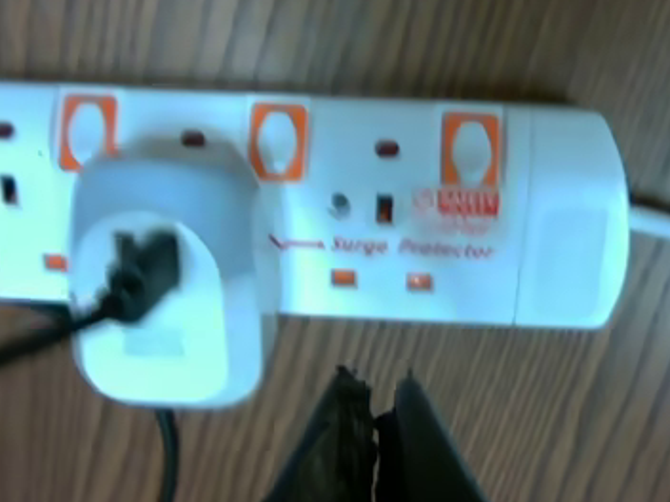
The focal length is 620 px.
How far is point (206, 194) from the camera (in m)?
0.151
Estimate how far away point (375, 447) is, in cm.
7.2
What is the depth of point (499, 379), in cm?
22.5
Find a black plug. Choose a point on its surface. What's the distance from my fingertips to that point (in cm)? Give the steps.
Where the fingertips would meet: at (389, 408), depth: about 9.5 cm
Black plug: at (143, 276), depth: about 13.8 cm
Forward = object depth - fingertip depth = 13.8 - 9.5 = 4.3 cm
Right of the fingertips: about -5.5 cm
Down from the fingertips: about -1.3 cm
Distance = sqrt(forward^2 + right^2 + down^2) = sqrt(4.3^2 + (-5.5)^2 + (-1.3)^2) = 7.1 cm
